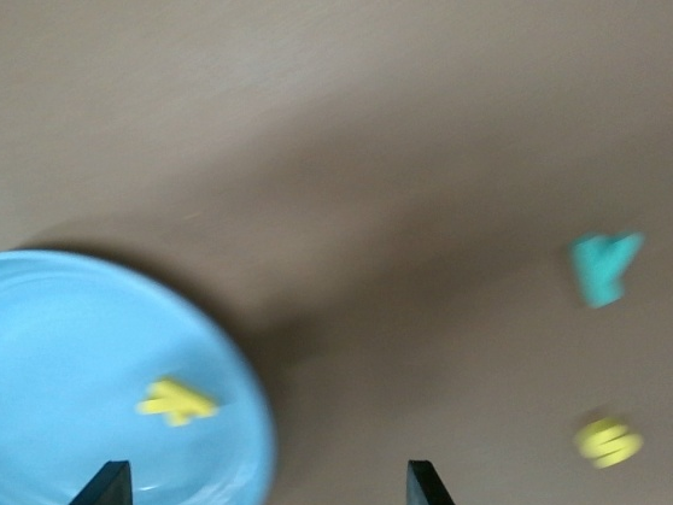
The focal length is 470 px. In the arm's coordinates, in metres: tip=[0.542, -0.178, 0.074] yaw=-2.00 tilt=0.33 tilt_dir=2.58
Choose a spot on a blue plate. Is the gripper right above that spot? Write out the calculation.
Blue plate: pixel (40, 348)
Where the gripper would land: (287, 352)
Error right in the picture ≈ -0.126 m
Error up in the picture ≈ 0.005 m
Picture right, in the arm's axes = (cos(yaw), sin(yaw)) = (cos(-2.00), sin(-2.00)) = (-0.416, -0.909)
Picture up, in the arm's axes = (-sin(yaw), cos(yaw)) = (0.909, -0.416)
Move = error right × picture right + error up × picture up = -0.126 × (-0.416, -0.909) + 0.005 × (0.909, -0.416) = (0.057, 0.112) m
New position = tip + move = (0.542, -0.178) + (0.057, 0.112) = (0.599, -0.066) m
Distance to move = √(0.057² + 0.112²) = 0.126 m
Lined up (within 0.02 m)? 0.126 ≥ 0.02, so no
